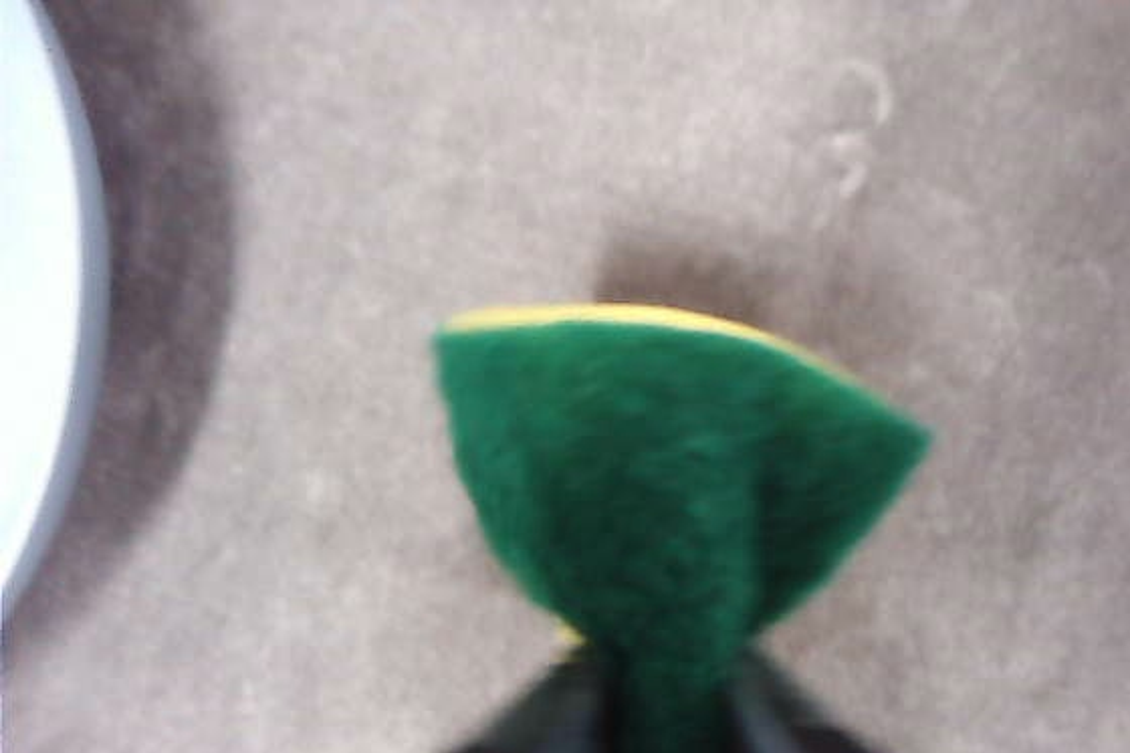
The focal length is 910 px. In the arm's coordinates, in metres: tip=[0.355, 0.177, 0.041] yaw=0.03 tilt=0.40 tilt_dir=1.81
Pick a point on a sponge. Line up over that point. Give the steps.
Sponge: pixel (666, 485)
Going straight down, the gripper lands at: (674, 627)
Offset right in the image ~ 0.002 m
Offset up in the image ~ 0.025 m
Image right, in the arm's axes = (cos(yaw), sin(yaw)) = (cos(0.03), sin(0.03)) = (1.000, 0.030)
Image up, in the arm's axes = (-sin(yaw), cos(yaw)) = (-0.030, 1.000)
Move = offset right * image right + offset up * image up = 0.002 * (1.000, 0.030) + 0.025 * (-0.030, 1.000) = (0.001, 0.025) m
Goal = tip + move = (0.355, 0.177) + (0.001, 0.025) = (0.356, 0.202) m
Length of the move = sqrt(0.001**2 + 0.025**2) = 0.025 m
Lined up before moving (within 0.02 m)? 0.025 >= 0.02, so no
